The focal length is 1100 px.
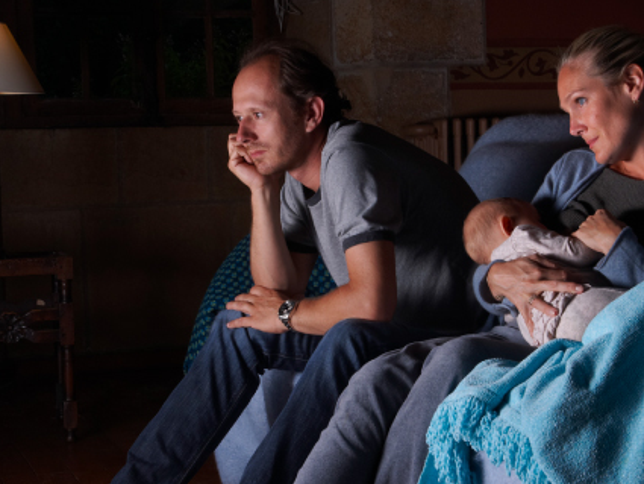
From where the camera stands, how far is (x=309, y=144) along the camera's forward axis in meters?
2.28

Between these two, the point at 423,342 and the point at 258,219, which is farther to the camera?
the point at 258,219

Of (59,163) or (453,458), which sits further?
(59,163)

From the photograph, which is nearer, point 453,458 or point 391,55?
point 453,458

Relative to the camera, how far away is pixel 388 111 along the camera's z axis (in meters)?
4.43

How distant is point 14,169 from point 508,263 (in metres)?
2.92

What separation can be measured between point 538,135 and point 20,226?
2.40 m

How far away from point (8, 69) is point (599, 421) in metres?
2.66

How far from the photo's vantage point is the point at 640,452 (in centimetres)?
131

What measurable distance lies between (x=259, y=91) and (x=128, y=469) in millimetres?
821

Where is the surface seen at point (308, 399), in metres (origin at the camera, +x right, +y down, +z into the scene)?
(-0.02, 0.28, 1.93)

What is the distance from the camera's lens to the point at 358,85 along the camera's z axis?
4460 millimetres

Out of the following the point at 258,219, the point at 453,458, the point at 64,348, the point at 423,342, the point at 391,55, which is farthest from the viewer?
the point at 391,55

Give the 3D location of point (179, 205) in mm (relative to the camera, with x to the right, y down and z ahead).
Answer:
(-585, -148, 4559)

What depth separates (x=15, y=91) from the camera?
354cm

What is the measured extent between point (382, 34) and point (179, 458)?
8.37 ft

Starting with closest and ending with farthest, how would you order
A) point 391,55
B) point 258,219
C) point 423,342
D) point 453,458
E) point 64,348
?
point 453,458 < point 423,342 < point 258,219 < point 64,348 < point 391,55

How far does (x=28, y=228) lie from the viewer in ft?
14.4

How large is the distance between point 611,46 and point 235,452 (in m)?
1.25

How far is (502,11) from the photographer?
464cm

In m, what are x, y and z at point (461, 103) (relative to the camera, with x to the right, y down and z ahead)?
(0.58, -0.57, 4.59)

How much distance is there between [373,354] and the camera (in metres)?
1.95

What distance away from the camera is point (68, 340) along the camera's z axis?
132 inches
